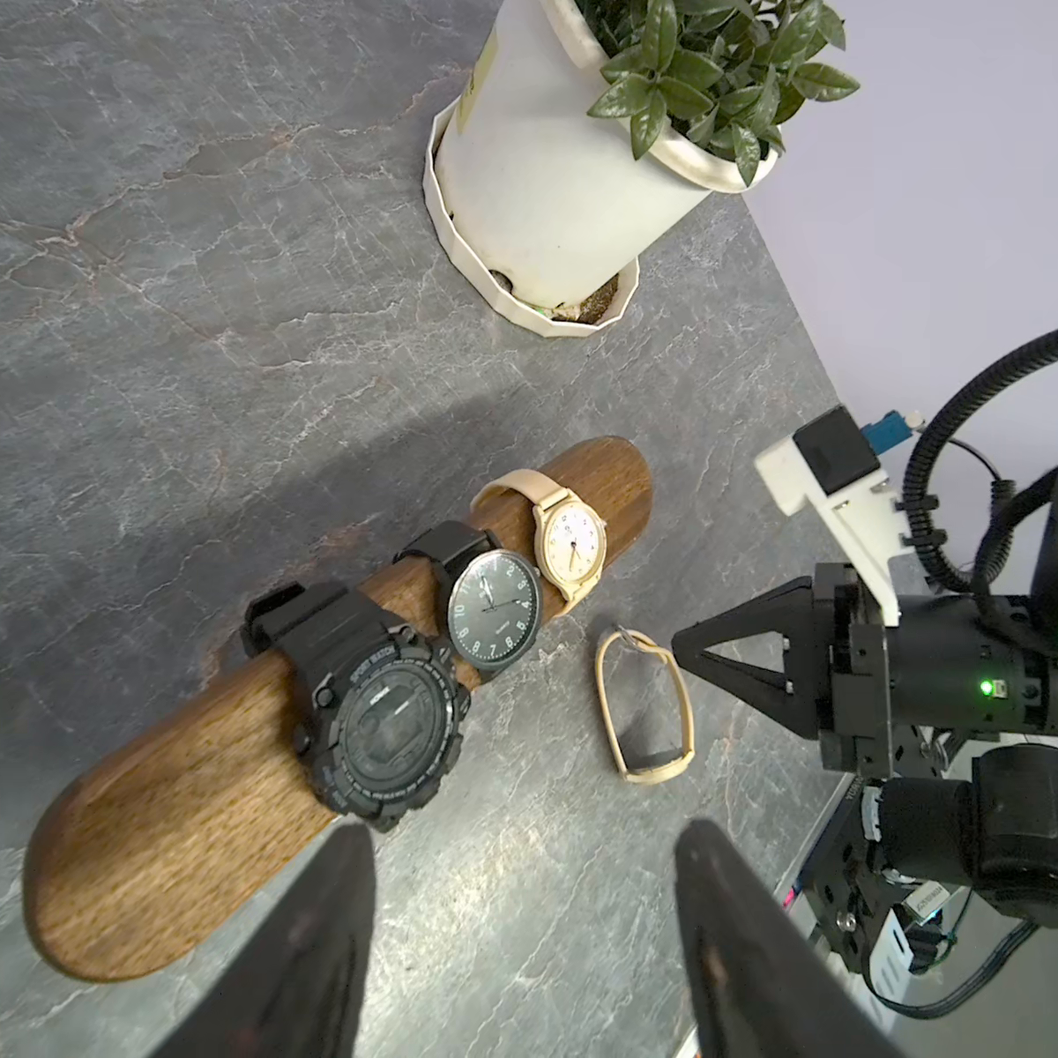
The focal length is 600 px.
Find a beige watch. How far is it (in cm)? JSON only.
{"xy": [569, 523], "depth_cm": 23.3}
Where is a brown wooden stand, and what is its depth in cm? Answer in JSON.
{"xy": [163, 839], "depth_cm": 14.9}
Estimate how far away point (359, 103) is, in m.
0.359
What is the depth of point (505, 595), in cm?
21.1
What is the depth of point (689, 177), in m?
0.276
